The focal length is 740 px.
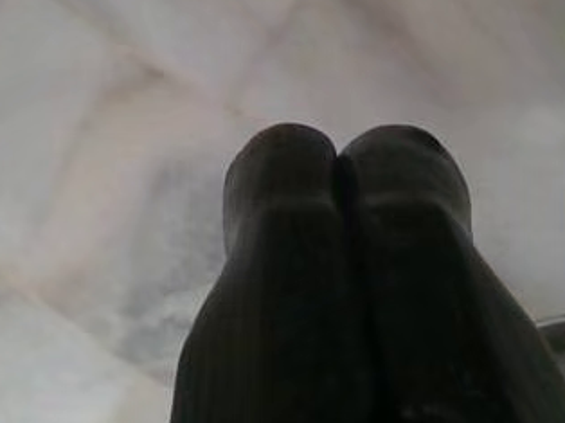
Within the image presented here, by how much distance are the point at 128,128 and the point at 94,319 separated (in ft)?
0.578

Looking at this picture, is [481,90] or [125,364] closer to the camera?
[481,90]

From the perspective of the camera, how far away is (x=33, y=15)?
0.678 metres

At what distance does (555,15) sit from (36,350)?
55.0 cm

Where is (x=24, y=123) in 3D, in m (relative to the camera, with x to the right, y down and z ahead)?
(-0.245, -0.084, 0.679)

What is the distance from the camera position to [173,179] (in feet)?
2.157

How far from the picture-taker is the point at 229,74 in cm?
64.6

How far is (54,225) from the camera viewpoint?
0.676m

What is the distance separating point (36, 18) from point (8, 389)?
348mm

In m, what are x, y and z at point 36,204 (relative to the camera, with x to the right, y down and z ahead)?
(-0.230, -0.008, 0.679)

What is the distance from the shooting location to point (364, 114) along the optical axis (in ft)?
2.065

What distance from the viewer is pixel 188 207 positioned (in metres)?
0.656

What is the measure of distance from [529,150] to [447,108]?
0.254 ft

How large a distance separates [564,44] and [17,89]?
0.500m

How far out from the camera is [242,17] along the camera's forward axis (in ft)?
2.109

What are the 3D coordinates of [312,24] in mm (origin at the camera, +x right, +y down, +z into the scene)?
(26, -168, 634)

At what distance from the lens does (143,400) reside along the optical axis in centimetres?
66.7

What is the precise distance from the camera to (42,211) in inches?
26.69

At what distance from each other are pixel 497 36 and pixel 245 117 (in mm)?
231
